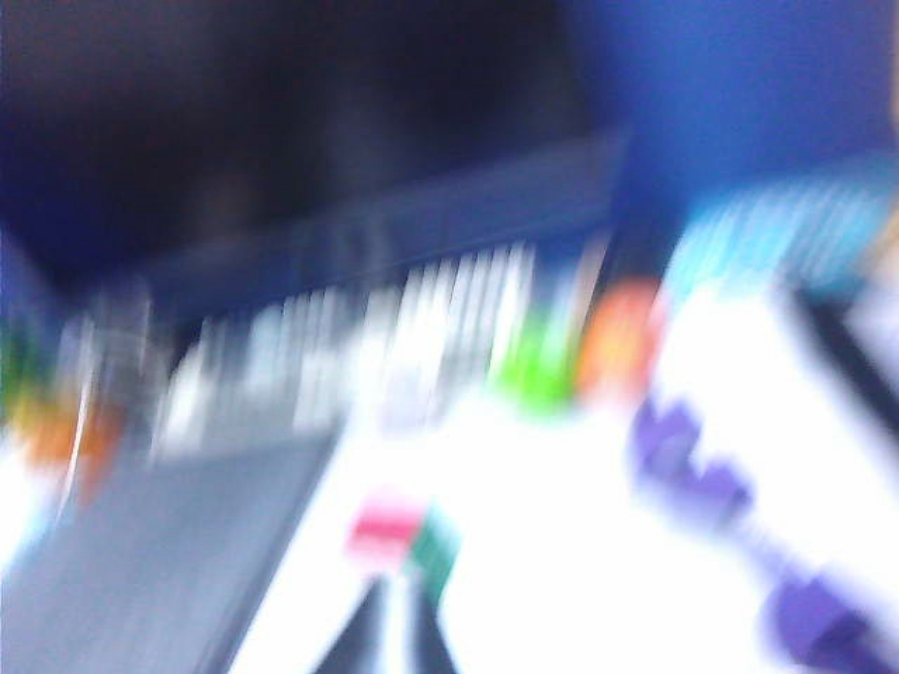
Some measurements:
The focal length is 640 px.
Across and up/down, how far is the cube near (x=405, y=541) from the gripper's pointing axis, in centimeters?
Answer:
left 2.9 and down 24.4
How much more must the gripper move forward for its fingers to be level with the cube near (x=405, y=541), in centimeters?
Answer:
21.6
